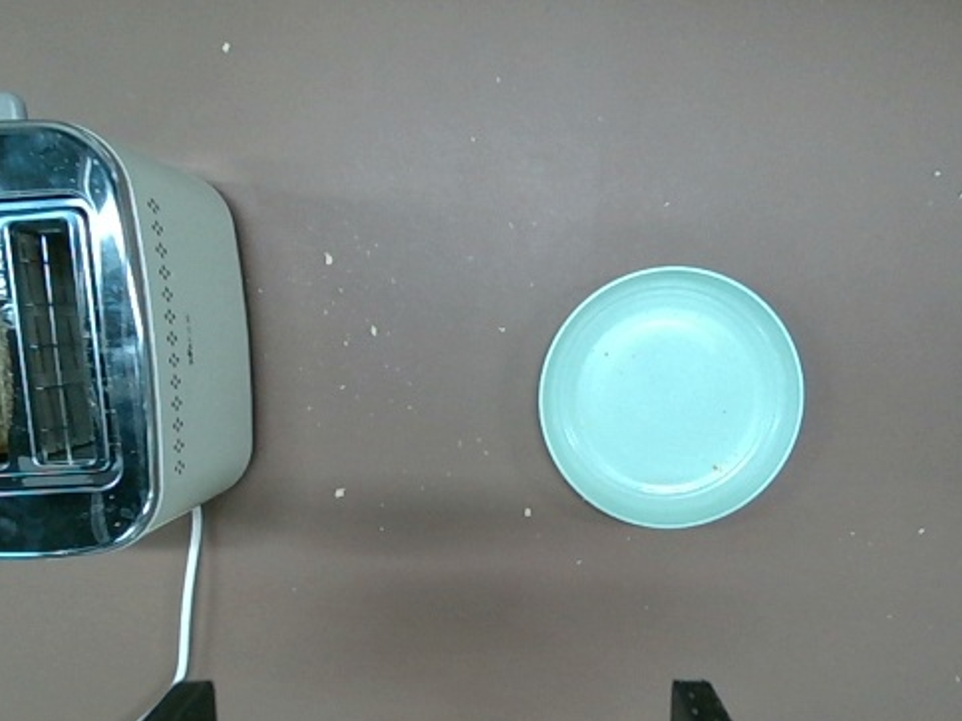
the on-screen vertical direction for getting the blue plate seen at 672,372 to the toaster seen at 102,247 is up
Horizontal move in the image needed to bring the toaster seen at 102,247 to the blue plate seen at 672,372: right.
